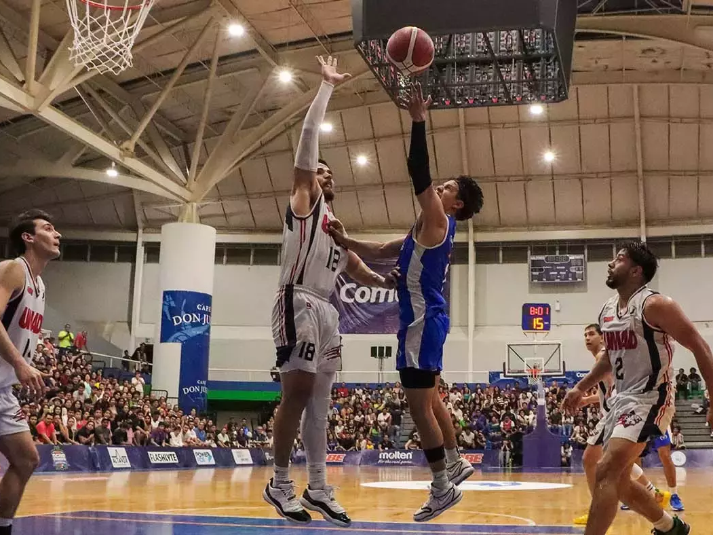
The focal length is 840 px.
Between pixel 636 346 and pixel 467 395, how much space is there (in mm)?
24962

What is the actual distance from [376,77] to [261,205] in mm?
23697

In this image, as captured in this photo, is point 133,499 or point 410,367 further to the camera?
point 133,499

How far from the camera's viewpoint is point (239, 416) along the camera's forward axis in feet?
118

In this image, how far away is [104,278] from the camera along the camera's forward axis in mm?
36951

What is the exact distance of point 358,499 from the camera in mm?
11208

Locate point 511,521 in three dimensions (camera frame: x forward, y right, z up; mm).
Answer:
(8347, 1547, -2522)

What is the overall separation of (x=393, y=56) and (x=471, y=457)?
64.2 ft

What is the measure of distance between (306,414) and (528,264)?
30851 mm

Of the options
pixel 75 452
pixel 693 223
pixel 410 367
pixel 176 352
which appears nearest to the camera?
pixel 410 367

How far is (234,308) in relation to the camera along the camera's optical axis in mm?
37027

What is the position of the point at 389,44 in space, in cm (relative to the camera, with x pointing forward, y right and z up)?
(575, 22, 152)

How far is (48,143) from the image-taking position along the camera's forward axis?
29644mm

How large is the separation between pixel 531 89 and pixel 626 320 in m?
7.16

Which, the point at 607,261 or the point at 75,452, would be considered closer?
the point at 75,452

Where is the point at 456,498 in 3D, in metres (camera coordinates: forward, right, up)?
(5.72, 0.68, -1.57)

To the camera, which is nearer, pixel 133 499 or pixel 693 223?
pixel 133 499

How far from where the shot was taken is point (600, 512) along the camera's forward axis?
5248 mm

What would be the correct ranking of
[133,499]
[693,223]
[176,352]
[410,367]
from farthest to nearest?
[693,223] → [176,352] → [133,499] → [410,367]

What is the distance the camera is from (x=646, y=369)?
18.3 ft

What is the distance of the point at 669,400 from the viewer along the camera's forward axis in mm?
5613

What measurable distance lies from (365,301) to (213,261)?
5.70 meters

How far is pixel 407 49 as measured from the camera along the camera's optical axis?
5.59m
